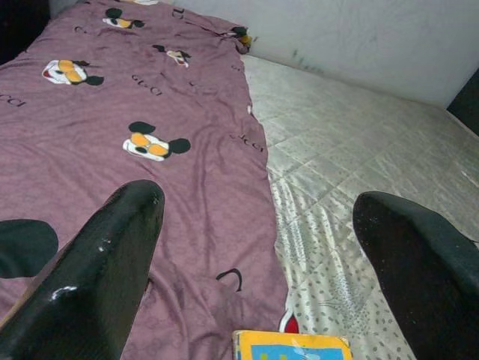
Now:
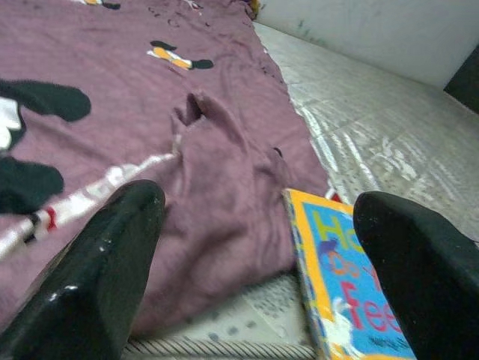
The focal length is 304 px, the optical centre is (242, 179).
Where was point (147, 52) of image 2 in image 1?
[124, 144]
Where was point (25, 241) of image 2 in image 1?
out of view
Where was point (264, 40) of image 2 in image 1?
[254, 81]
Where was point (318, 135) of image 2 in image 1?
[292, 218]
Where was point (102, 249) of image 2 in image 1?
on the gripper
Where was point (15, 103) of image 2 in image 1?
out of view
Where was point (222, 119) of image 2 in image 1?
[166, 292]
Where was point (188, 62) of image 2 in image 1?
[166, 145]
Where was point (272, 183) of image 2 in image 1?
[218, 340]
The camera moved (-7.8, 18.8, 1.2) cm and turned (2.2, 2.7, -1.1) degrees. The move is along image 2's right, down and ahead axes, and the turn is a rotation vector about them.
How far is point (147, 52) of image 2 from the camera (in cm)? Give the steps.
Same point in image 1: (124, 144)
Lens distortion: small
With the camera's turn undone = (124, 144) rotated by (-2.2, -2.7, 1.1) degrees = (108, 153)
Disparity in y = 153 - 52 = 101 px
Pixels from centre = 153 - 179 = -26 px
Depth = (focal length × move down - pixels from centre × move ahead) / disparity = (304 × 18.8 - (-26) × 1.2) / 101 = (5715.2 - (-31.2)) / 101 = 5746.4 / 101 = 56.9 cm
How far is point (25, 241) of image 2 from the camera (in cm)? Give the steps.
Same point in image 1: out of view, so can't triangulate
Depth ≈ 16.6 cm
